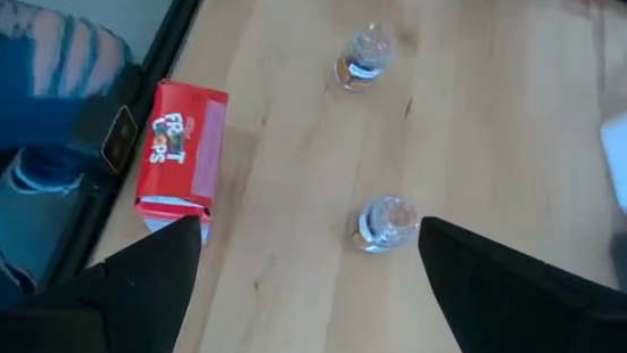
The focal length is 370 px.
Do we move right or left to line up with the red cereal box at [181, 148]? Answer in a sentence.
To center on the red cereal box at [181, 148], the arm must translate left.
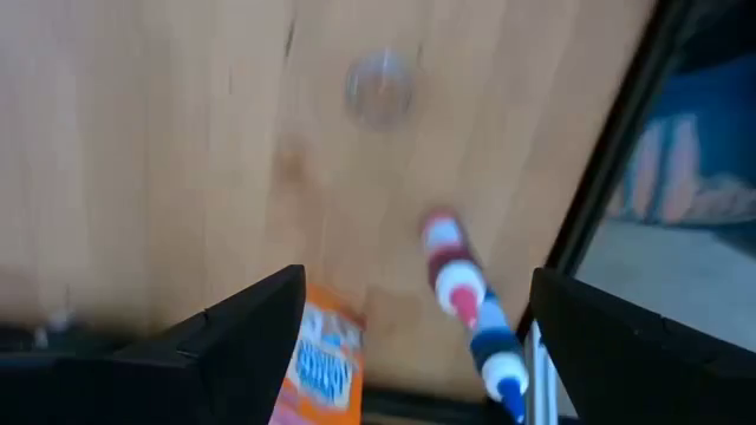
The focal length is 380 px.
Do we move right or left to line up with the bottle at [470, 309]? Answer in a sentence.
To center on the bottle at [470, 309], the arm must translate right.
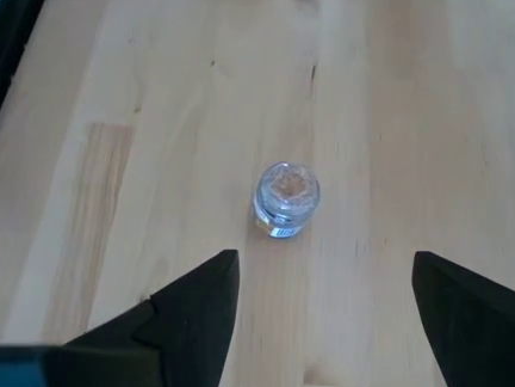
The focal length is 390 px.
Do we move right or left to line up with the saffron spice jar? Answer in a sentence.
To center on the saffron spice jar, the arm must translate left.
